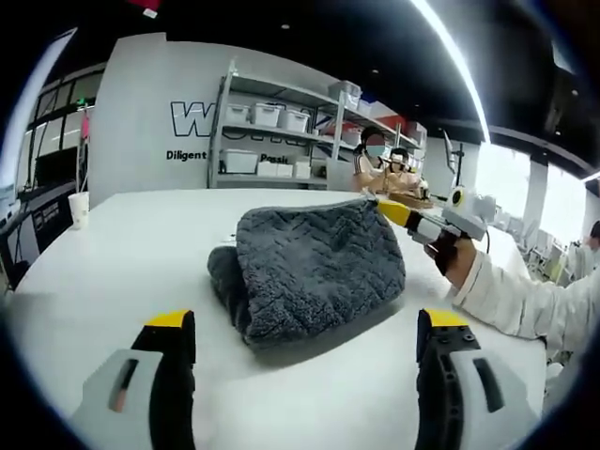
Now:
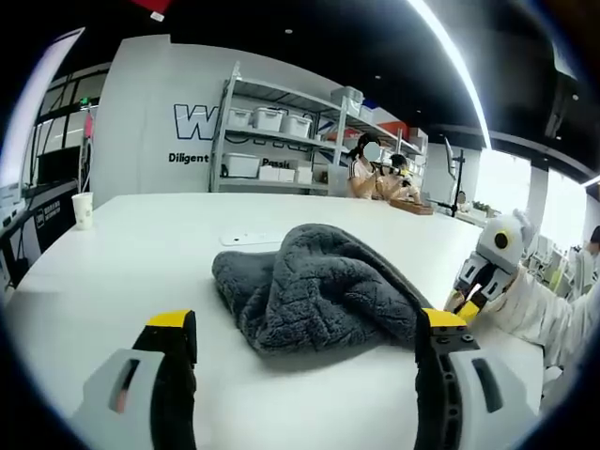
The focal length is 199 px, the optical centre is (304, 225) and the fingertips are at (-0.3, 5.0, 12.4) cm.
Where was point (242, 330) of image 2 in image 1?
[237, 326]
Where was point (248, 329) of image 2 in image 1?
[242, 325]
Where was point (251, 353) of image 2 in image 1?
[246, 349]
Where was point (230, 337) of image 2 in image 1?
[226, 334]
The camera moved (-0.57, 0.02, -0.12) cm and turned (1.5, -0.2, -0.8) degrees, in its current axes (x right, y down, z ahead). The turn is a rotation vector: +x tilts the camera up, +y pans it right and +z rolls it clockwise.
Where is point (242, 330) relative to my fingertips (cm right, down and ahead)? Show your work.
Match in image 1: (237, 326)
Lens distortion: too large to triangulate
Depth by eye ≈ 16.5 cm
Right of the camera ≈ -5.9 cm
Down from the camera ≈ 10.0 cm
From the fingertips = (right, down, depth) − fingertips = (-5.9, 10.0, 16.5) − (-0.3, 5.0, 12.4) = (-5.6, 5.0, 4.1) cm
Between the fingers? no
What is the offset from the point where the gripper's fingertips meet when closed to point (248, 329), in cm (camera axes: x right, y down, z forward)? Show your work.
Match in image 1: (242, 325)
Lens distortion: too large to triangulate
Depth by eye ≈ 15.5 cm
Right of the camera ≈ -5.0 cm
Down from the camera ≈ 9.2 cm
From the fingertips = (right, down, depth) − fingertips = (-5.0, 9.2, 15.5) − (-0.3, 5.0, 12.4) = (-4.7, 4.2, 3.1) cm
Between the fingers? no
